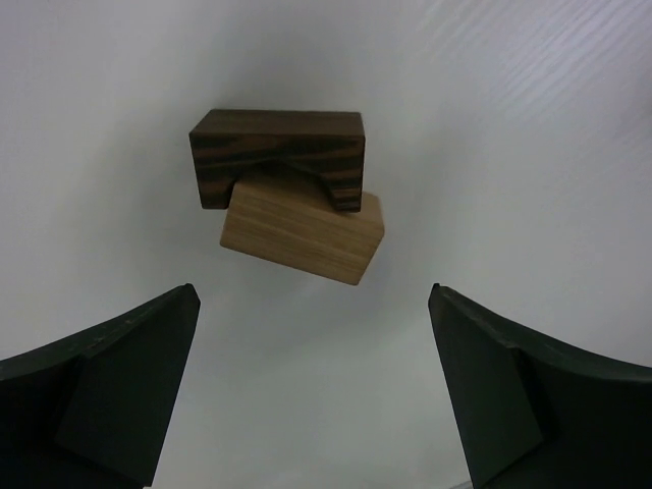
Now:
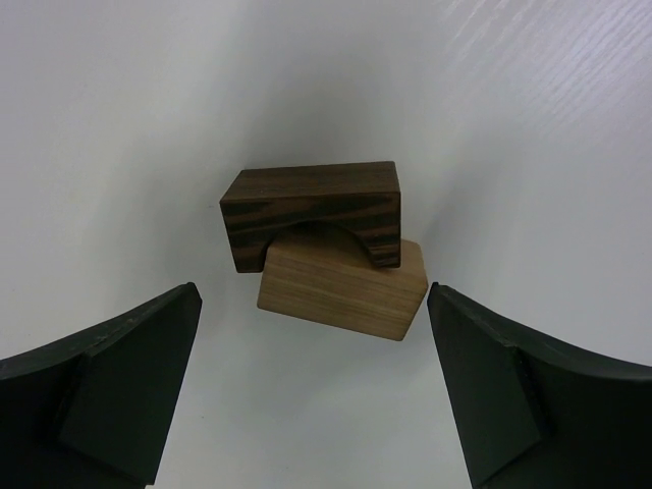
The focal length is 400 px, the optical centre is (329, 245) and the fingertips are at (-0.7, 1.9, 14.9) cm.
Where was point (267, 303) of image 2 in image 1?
[230, 241]
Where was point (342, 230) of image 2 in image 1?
[308, 173]
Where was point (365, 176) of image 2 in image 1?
[332, 122]
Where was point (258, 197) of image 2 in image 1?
[226, 131]
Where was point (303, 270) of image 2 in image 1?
[267, 209]
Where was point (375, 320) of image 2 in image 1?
[333, 263]
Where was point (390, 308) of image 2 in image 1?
[348, 252]
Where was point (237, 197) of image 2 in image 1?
[206, 130]
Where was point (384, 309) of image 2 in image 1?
[342, 252]
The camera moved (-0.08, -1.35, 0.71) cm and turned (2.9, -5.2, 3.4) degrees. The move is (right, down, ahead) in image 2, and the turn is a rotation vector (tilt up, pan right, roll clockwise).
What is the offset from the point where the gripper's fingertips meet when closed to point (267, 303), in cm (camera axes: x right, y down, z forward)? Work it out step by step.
In image 1: (230, 241)
Lens distortion: small
With the camera's turn undone = (230, 241) rotated by (-2.9, 5.2, -3.4) degrees = (268, 266)
Parallax in y = 266 − 303 = -37 px
Pixels from centre = 266 − 245 = 21 px
Depth = (focal length × move down − pixels from centre × move ahead) ÷ parallax = (400 × (-1.35) − 21 × 0.71) ÷ (-37) = (-540 − 14.91) ÷ (-37) = -554.91 ÷ (-37) = 15.0 cm
Right of the camera = (x − centre x) × depth ÷ focal length = (267 − 329) × 15.0 ÷ 400 = -2.3 cm
Down from the camera = (y − centre y) × depth ÷ focal length = (303 − 245) × 15.0 ÷ 400 = 2.2 cm
From the fingertips = (right, down, depth) − fingertips = (-2.3, 2.2, 15.0) − (-0.7, 1.9, 14.9) = (-1.6, 0.3, 0.1) cm
Between the fingers? yes
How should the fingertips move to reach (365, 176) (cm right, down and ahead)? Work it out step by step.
In image 1: (332, 122)
Lens distortion: small
With the camera's turn undone = (332, 122) rotated by (-2.9, 5.2, -3.4) degrees = (361, 142)
Parallax in y = 142 − 176 = -34 px
Pixels from centre = 142 − 245 = -103 px
Depth = (focal length × move down − pixels from centre × move ahead) ÷ parallax = (400 × (-1.35) − (-103) × 0.71) ÷ (-34) = (-540 − (-73.13)) ÷ (-34) = -466.87 ÷ (-34) = 13.7 cm
Right of the camera = (x − centre x) × depth ÷ focal length = (365 − 329) × 13.7 ÷ 400 = 1.2 cm
Down from the camera = (y − centre y) × depth ÷ focal length = (176 − 245) × 13.7 ÷ 400 = -2.4 cm
From the fingertips = (right, down, depth) − fingertips = (1.2, -2.4, 13.7) − (-0.7, 1.9, 14.9) = (1.9, -4.3, -1.2) cm
Between the fingers? no
